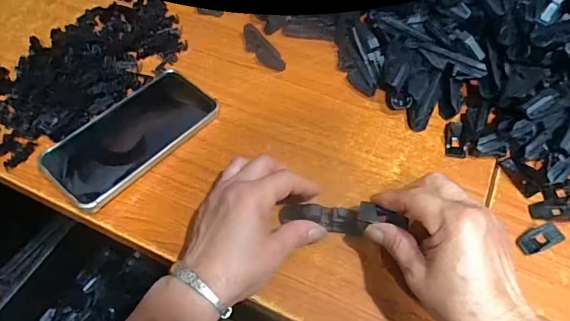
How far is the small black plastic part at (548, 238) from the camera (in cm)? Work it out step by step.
Edge pixels: (518, 247), (559, 229)
Actual span ≈ 3.9 cm
Span in the image = √((559 - 518)² + (247 - 229)²) = 45 px
Focal length ≈ 430 px
Distance = focal length · actual span / span in the image = 430 · 3.9 / 45 = 37.3 cm
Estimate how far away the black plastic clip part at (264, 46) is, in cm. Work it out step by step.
Edge pixels: (243, 25), (285, 69)
Actual span ≈ 6.9 cm
Span in the image = √((285 - 243)² + (69 - 25)²) = 61 px
Distance = focal length · actual span / span in the image = 430 · 6.9 / 61 = 48.6 cm
